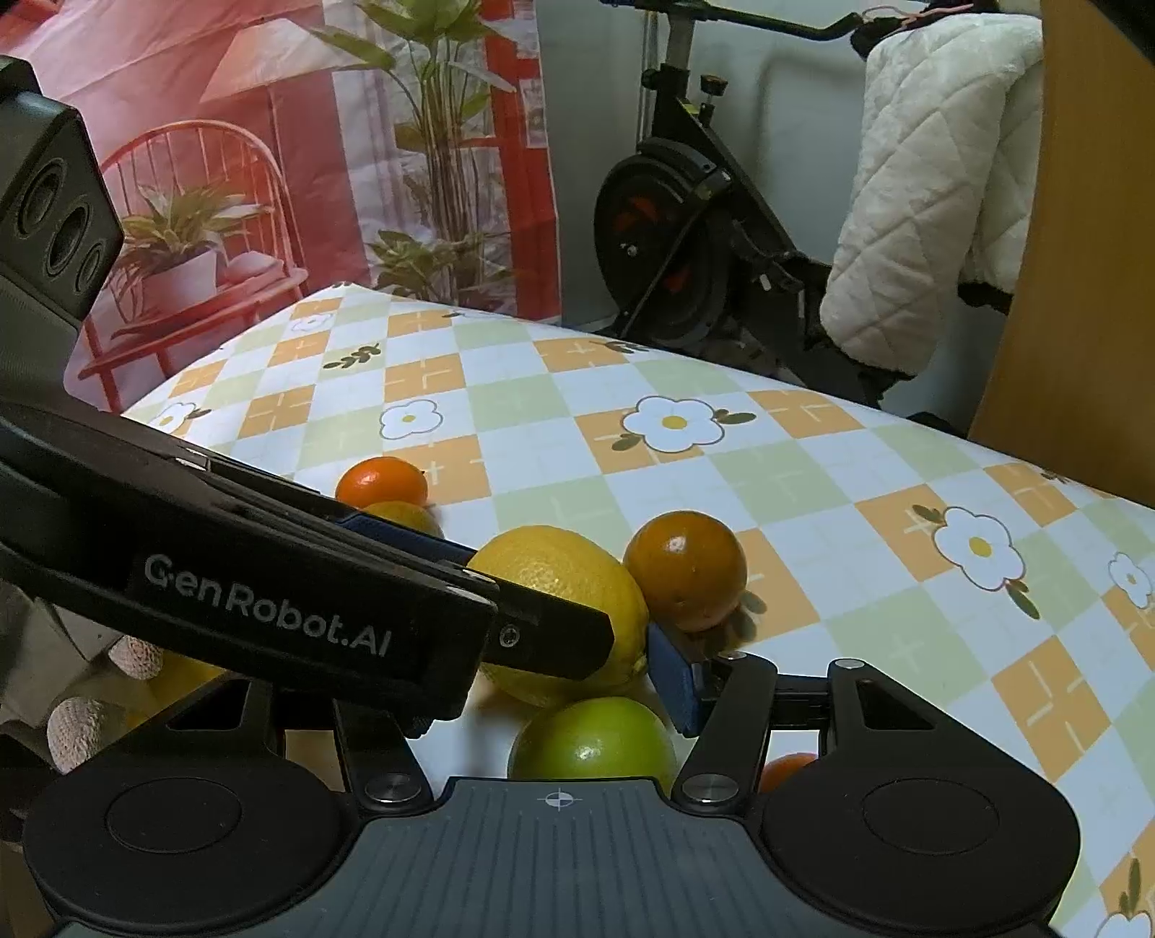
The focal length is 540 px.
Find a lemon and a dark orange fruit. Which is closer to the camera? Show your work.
Lemon: pixel (555, 561), depth ≈ 14.6 cm
Dark orange fruit: pixel (687, 561), depth ≈ 17.2 cm
Comparison: 14.6 < 17.2
Closer: lemon
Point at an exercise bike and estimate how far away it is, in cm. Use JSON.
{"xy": [699, 265], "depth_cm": 102.0}
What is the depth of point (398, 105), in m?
0.704
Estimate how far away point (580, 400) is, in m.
0.319
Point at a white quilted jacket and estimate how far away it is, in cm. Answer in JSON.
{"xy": [928, 131], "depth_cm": 36.0}
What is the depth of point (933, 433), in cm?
27.5
